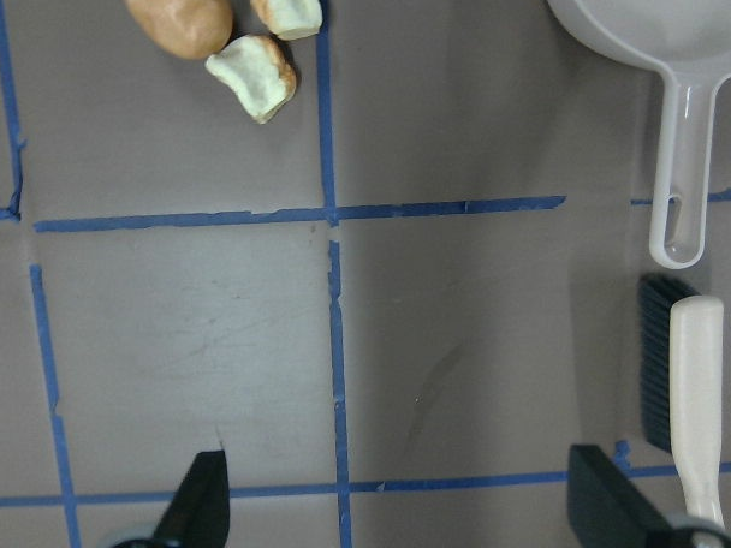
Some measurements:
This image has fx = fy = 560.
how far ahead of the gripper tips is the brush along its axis 9.7 in.
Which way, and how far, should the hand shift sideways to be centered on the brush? Right 8.9 in.
